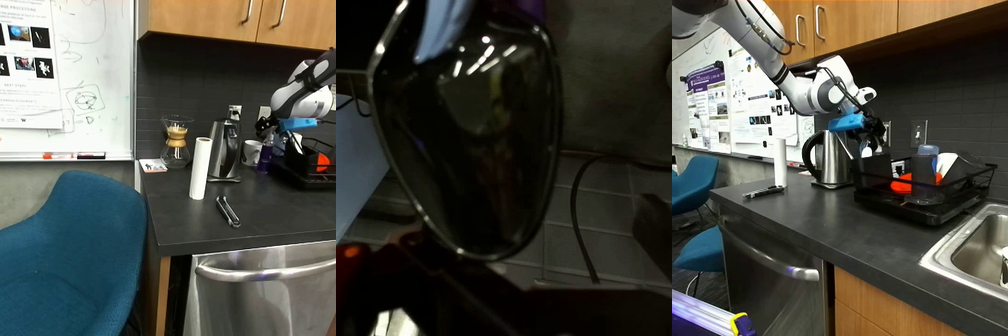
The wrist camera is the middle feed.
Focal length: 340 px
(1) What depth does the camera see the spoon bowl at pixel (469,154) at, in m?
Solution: 0.087
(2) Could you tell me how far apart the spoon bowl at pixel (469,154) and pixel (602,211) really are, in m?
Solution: 0.321
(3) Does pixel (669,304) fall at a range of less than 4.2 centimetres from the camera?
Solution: No
